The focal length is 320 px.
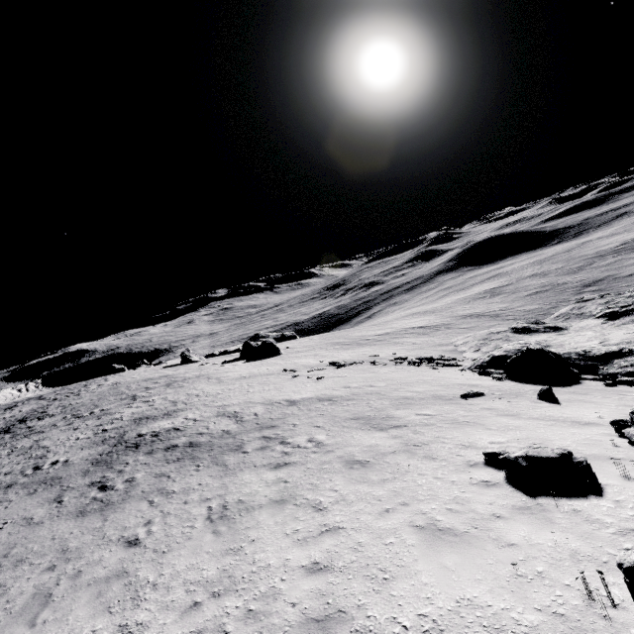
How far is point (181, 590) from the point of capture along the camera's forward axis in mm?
6348

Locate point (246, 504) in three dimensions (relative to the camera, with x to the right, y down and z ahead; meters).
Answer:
(-2.00, 5.30, 8.95)

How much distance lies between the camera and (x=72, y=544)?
371 inches

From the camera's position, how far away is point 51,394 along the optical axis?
48.2 metres

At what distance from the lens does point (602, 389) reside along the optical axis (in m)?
14.6

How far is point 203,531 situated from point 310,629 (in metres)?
4.75

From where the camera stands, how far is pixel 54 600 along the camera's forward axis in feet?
23.7

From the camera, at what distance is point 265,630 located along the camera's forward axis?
4793 millimetres

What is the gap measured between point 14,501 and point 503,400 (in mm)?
21628

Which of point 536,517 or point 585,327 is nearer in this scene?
point 536,517

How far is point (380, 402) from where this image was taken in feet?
50.9

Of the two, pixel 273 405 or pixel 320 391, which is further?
pixel 320 391

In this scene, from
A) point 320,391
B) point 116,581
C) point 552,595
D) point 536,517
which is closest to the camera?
point 552,595

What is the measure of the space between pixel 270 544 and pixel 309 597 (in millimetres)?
2108

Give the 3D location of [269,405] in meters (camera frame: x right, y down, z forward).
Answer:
(-2.72, 5.12, 18.31)

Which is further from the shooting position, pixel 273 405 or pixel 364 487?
pixel 273 405

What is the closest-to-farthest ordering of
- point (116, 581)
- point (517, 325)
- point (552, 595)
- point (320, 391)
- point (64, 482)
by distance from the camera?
point (552, 595) < point (116, 581) < point (64, 482) < point (320, 391) < point (517, 325)

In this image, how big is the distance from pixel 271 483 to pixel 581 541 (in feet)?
24.6

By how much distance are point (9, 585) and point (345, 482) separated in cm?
914

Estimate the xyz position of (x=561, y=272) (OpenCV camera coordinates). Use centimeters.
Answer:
(5065, -914, 6575)

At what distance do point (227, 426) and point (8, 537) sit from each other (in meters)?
8.29

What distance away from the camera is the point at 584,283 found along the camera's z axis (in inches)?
2082

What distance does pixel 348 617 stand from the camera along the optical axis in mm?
4582
